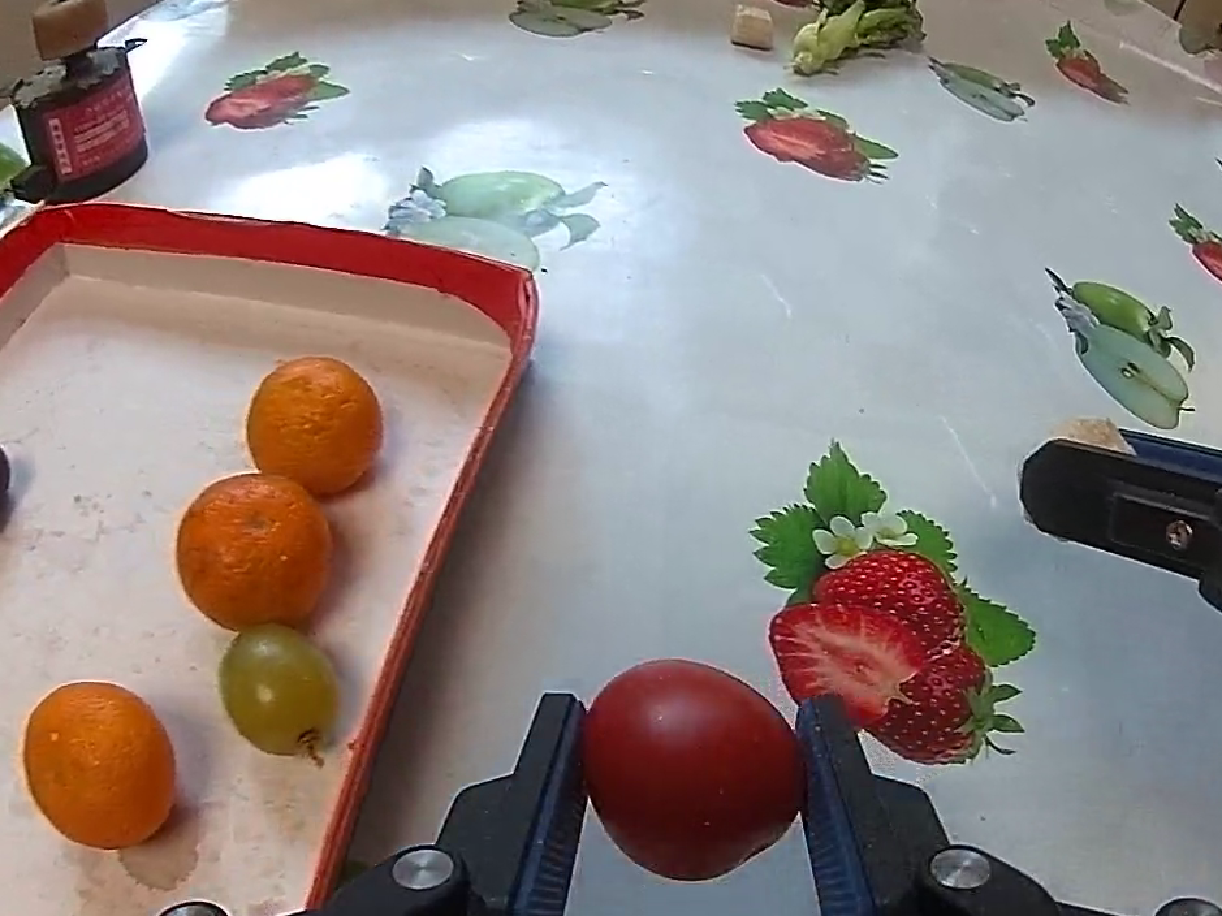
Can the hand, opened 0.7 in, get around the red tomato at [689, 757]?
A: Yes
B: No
B
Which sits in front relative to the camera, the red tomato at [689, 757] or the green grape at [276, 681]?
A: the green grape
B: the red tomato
B
